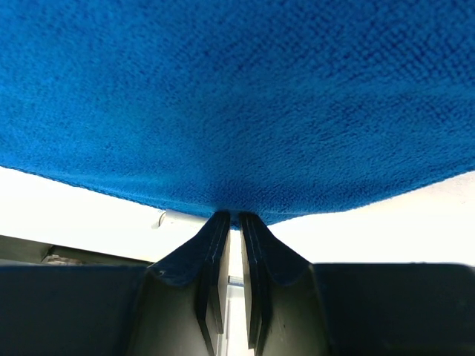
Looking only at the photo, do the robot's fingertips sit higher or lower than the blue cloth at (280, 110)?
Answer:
lower
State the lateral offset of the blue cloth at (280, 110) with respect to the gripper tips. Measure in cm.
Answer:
right by 1.4
